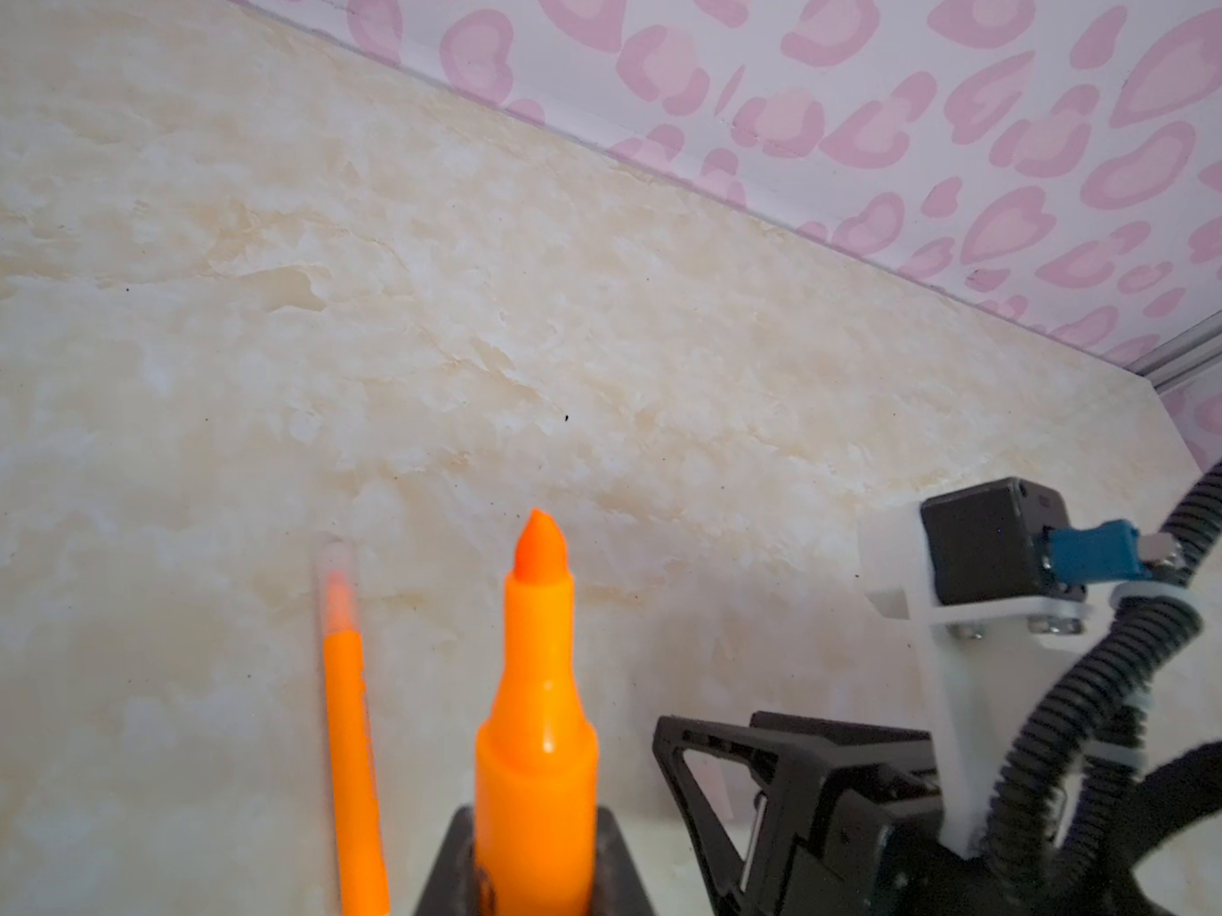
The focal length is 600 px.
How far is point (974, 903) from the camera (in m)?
0.147
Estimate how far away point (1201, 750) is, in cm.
12.0
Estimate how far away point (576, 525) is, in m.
0.311
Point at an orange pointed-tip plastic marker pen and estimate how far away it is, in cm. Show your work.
Location: (536, 748)
Edges: (476, 771), (596, 774)
Apparent size = sqrt((596 - 476)**2 + (774 - 771)**2) = 120 px
True size ~ 1.4 cm
Distance from the camera = focal length * true size / apparent size = 600 * 1.4 / 120 = 7.0 cm
